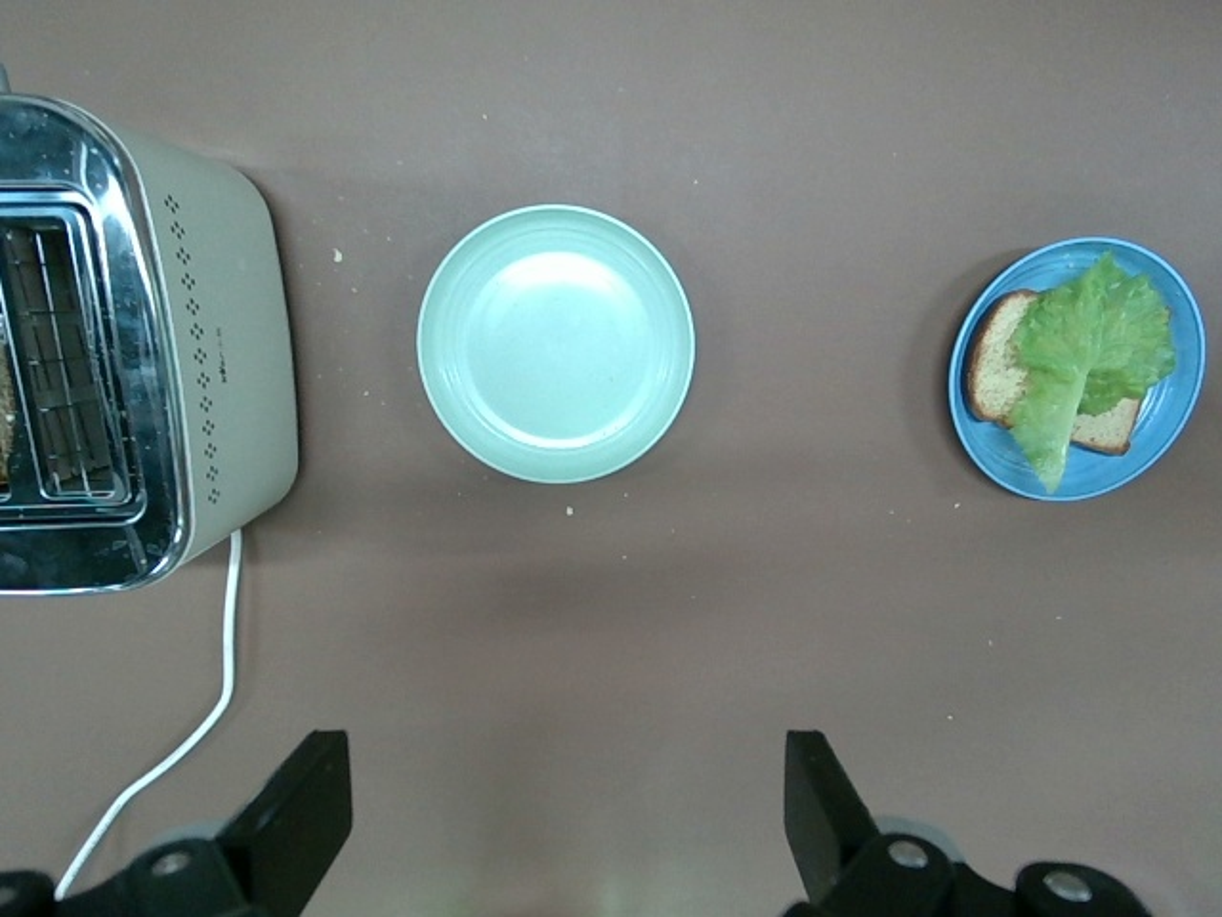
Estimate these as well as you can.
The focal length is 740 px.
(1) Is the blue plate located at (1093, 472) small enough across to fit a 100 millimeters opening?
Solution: no
